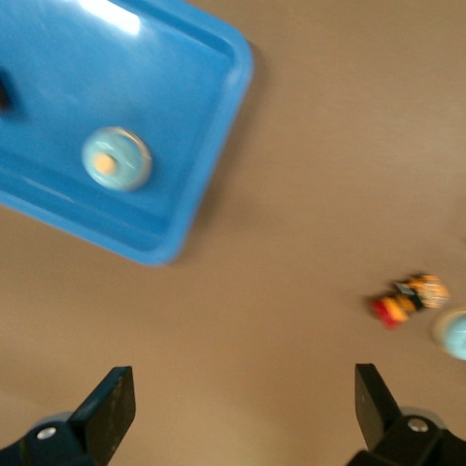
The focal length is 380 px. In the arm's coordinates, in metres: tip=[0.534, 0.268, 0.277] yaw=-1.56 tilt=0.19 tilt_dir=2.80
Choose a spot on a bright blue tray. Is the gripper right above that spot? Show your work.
Bright blue tray: at (155, 68)
Spot straight below the gripper: (273, 215)
Error right in the picture ≈ -0.120 m
Error up in the picture ≈ 0.158 m
Picture right, in the arm's axes = (cos(yaw), sin(yaw)) = (cos(-1.56), sin(-1.56)) = (0.011, -1.000)
Picture up, in the arm's axes = (-sin(yaw), cos(yaw)) = (1.000, 0.011)
Move = error right × picture right + error up × picture up = -0.120 × (0.011, -1.000) + 0.158 × (1.000, 0.011) = (0.157, 0.122) m
New position = tip + move = (0.534, 0.268) + (0.157, 0.122) = (0.691, 0.390) m
Distance to move = √(0.157² + 0.122²) = 0.199 m
Lined up (within 0.02 m)? 0.199 ≥ 0.02, so no
